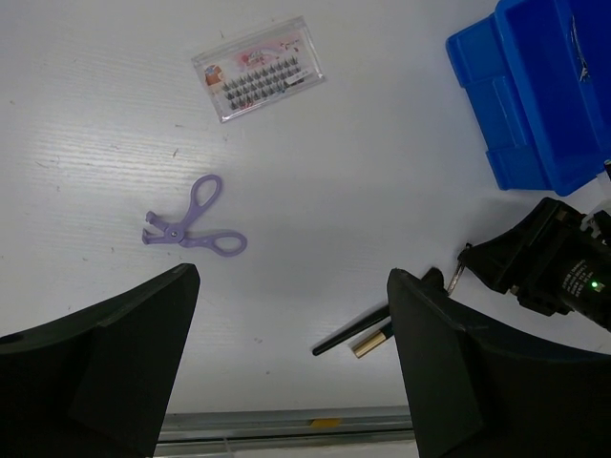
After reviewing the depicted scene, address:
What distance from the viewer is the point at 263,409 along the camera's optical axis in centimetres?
41.8

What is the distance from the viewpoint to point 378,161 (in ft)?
1.347

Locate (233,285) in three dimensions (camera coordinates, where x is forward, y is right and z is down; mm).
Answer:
(391, -75, 56)

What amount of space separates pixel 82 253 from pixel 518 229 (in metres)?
0.421

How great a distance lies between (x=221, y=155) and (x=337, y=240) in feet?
0.498

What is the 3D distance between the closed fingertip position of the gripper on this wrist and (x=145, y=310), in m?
0.060

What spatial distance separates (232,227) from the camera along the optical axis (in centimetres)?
38.2

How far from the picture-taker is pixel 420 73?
40.9 cm

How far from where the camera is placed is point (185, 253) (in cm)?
37.5

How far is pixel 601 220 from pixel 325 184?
258 mm

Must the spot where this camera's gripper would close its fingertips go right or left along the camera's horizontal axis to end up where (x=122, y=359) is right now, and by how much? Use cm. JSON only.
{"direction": "left", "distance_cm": 3.9}

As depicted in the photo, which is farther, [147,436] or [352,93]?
[352,93]

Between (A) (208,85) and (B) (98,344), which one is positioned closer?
(B) (98,344)

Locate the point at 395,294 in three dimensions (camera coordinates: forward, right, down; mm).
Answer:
(139, 33, 23)

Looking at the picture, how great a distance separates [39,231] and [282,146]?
24.1cm

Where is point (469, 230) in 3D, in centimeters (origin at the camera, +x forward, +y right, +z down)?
(45.0, 19.7, -0.2)

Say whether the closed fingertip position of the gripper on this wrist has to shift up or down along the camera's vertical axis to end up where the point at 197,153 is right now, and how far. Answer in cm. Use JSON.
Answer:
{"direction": "up", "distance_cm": 9.4}

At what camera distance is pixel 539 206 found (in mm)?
348

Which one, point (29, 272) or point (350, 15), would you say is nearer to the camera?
point (29, 272)

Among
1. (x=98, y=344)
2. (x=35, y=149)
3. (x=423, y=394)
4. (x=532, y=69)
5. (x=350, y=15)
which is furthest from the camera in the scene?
(x=532, y=69)

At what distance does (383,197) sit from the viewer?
1.369ft

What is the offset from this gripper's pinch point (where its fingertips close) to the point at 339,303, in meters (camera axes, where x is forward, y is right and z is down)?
(0.272, 0.044, 0.064)

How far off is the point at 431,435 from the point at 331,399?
14.39 inches

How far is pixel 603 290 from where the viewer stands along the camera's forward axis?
29.5cm

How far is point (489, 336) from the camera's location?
79 millimetres

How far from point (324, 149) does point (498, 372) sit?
0.349 metres

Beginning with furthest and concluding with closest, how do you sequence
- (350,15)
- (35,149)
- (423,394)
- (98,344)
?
(350,15) → (35,149) → (423,394) → (98,344)
